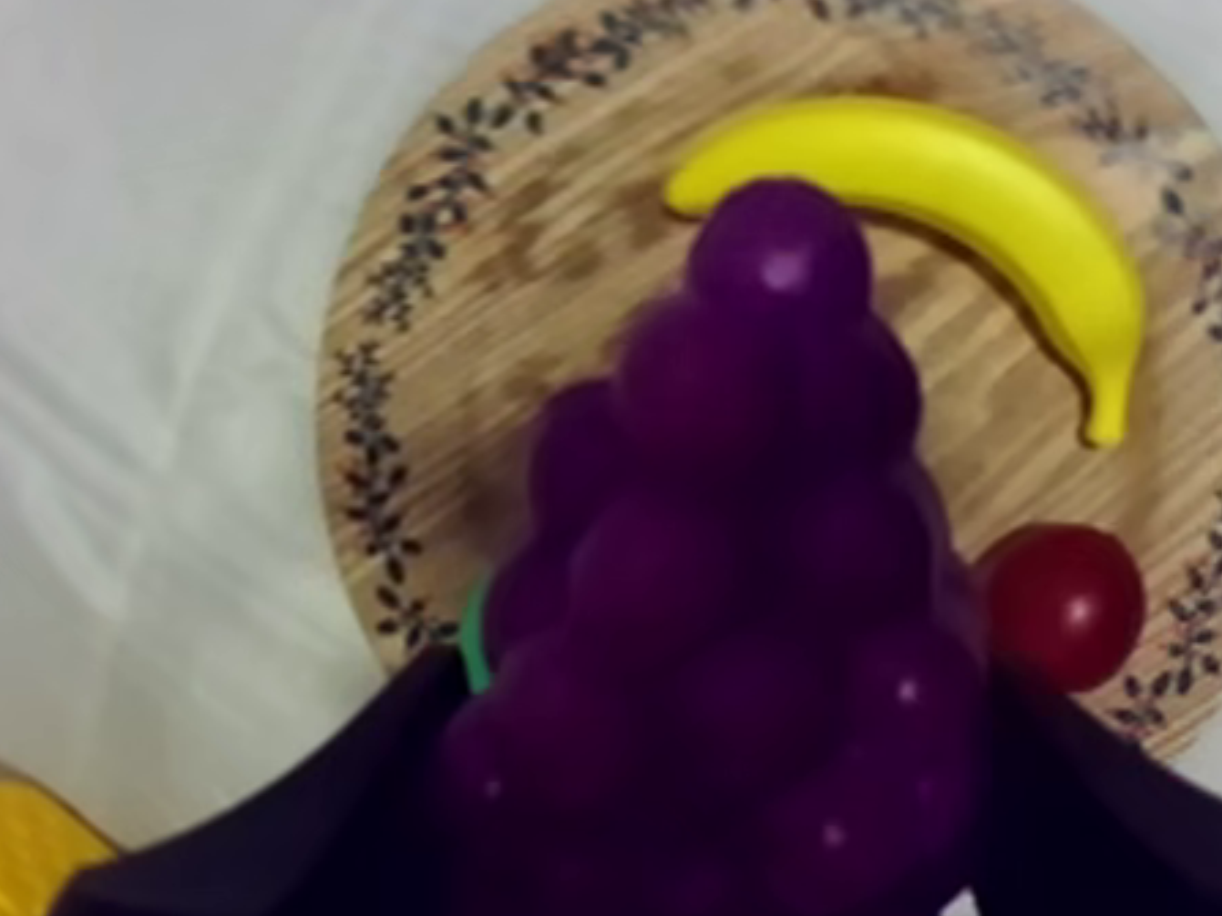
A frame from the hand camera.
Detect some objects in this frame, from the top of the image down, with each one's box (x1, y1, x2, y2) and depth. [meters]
- yellow banana: [664, 96, 1145, 446]; 0.283 m
- red ball: [979, 525, 1145, 692]; 0.285 m

